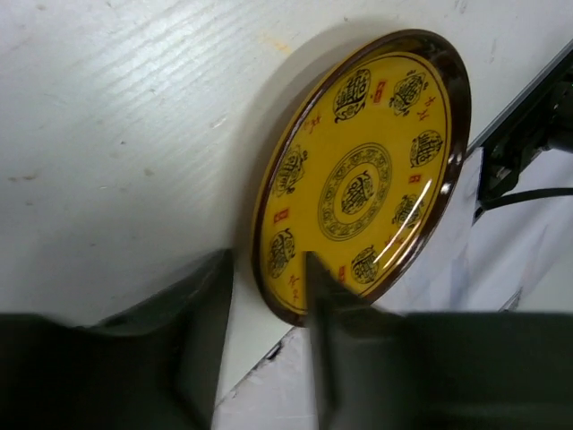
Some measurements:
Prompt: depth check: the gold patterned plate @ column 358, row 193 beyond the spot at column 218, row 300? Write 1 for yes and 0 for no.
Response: 1

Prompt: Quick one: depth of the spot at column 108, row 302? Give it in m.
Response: ~0.126 meters

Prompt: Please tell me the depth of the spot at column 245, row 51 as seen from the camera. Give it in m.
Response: ~0.117 meters

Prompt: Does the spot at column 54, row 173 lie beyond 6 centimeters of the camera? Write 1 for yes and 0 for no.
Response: 1

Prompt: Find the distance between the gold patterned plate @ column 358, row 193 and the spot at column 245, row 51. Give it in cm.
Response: ~9.7 centimeters

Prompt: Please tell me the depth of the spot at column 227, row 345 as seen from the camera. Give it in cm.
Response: ~18.0 centimeters

